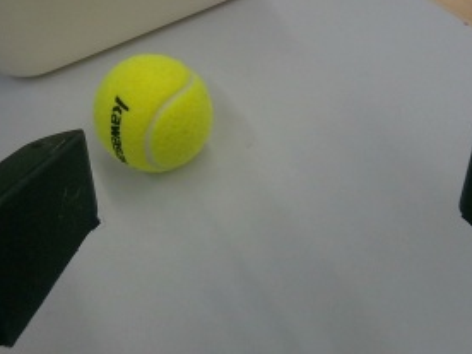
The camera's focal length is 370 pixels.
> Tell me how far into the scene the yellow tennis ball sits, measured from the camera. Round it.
0.19 meters
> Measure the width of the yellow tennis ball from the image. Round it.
0.06 meters
